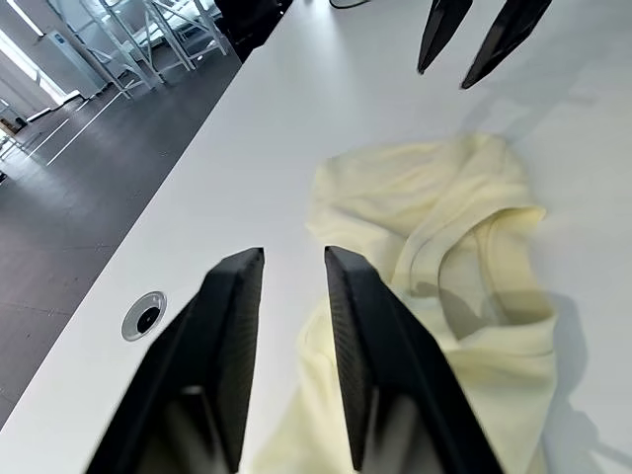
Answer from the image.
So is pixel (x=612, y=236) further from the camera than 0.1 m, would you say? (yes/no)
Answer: yes
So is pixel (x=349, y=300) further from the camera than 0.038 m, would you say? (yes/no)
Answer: yes
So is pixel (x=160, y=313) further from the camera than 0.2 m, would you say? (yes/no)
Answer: yes
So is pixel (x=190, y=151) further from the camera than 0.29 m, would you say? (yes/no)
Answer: yes
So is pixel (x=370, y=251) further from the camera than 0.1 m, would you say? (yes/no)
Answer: yes
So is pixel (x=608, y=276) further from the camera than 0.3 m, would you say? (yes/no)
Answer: no
